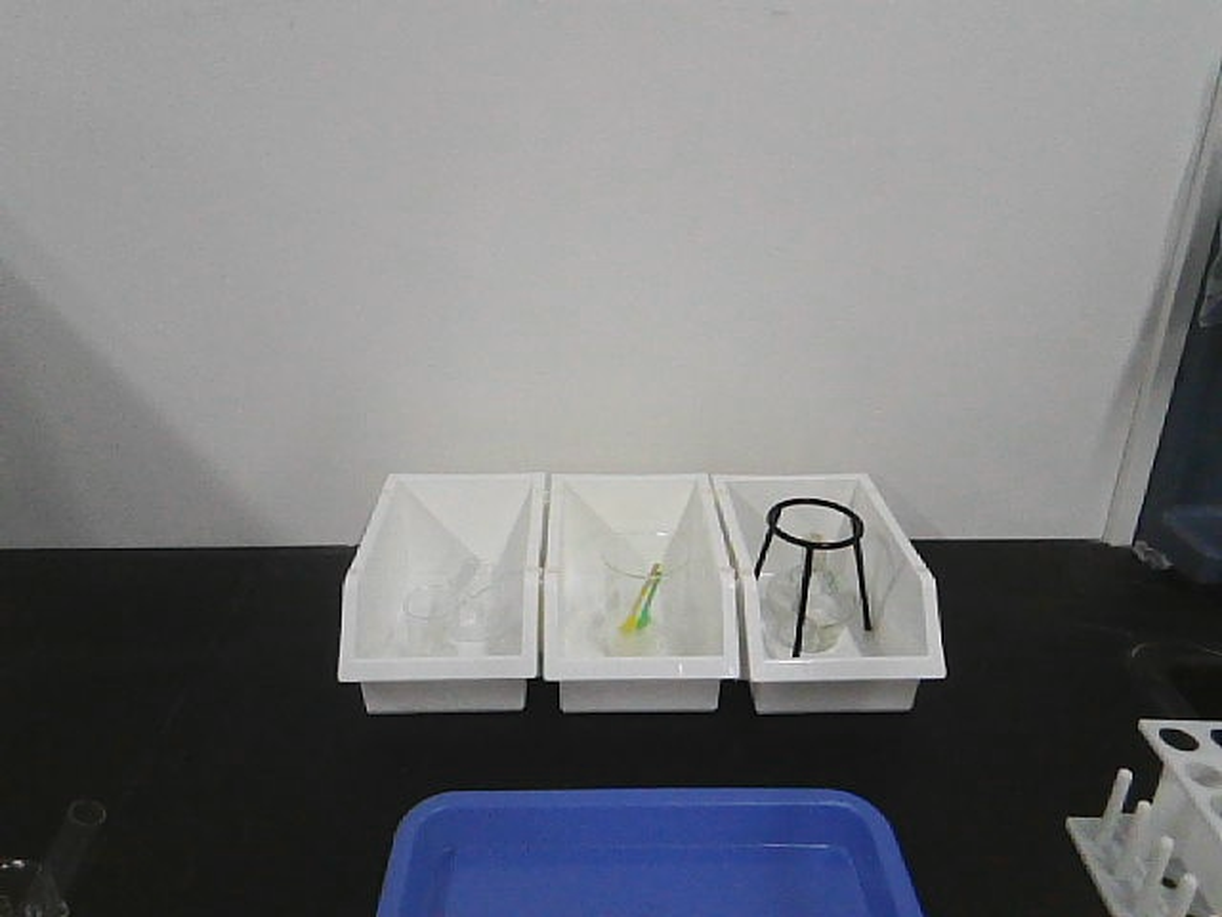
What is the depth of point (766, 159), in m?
0.859
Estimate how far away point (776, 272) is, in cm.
90.2
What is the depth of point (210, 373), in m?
0.940
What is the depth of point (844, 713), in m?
0.774
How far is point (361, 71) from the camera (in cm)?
82.3
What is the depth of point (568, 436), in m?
0.967
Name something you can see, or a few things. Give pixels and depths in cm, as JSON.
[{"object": "grey pegboard drying rack", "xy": [1180, 526], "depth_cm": 96.4}, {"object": "black wire tripod stand", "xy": [772, 518], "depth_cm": 92.1}, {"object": "glassware in left bin", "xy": [457, 618], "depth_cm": 87.6}, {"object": "beaker in middle bin", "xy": [640, 572], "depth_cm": 93.8}, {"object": "glass flask in right bin", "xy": [825, 623], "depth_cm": 86.3}]
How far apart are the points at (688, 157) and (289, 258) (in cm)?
38.7
